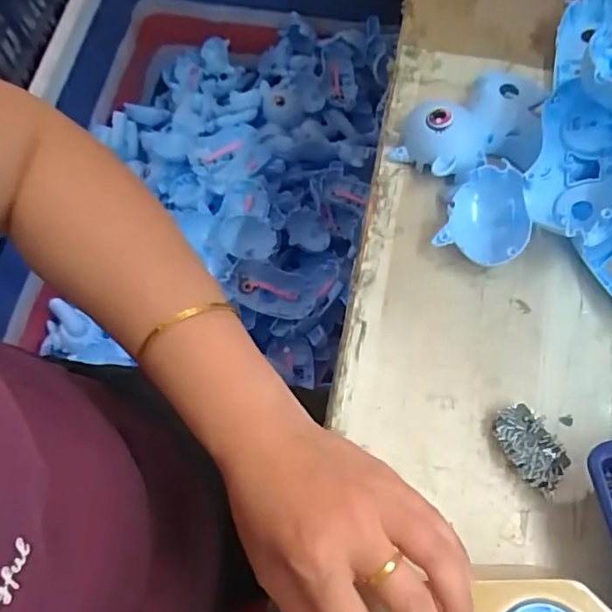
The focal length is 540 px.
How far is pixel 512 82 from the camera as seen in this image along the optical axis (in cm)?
42.8

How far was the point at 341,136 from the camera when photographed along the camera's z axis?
0.980 m

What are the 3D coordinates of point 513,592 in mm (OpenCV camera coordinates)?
(108, 149, 254)

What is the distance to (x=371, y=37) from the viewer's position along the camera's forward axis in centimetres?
100.9

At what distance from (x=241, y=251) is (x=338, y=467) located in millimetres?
526

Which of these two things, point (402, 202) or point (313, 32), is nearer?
point (402, 202)

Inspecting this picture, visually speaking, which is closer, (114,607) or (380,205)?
(114,607)

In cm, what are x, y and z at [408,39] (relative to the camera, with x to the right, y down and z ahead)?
(9.5, -23.2, 48.9)

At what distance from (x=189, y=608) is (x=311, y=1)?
1003mm

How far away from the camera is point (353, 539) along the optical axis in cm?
23.1

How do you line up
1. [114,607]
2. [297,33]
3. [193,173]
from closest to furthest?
[114,607] < [193,173] < [297,33]

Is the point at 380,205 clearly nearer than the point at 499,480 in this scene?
No

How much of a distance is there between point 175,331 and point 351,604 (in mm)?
162

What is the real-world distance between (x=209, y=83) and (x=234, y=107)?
0.584ft

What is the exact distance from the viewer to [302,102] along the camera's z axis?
0.979 m

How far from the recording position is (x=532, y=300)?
37.7 cm

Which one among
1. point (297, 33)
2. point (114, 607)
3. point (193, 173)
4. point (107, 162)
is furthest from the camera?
point (297, 33)

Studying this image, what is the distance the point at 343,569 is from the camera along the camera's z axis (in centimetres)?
22.5

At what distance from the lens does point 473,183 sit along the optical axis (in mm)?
393

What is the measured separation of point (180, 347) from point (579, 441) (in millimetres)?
258

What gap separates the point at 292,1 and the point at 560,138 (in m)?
0.805

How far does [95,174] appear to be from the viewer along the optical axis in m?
0.327

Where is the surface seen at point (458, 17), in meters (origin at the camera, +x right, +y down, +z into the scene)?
(0.147, -0.268, 0.512)
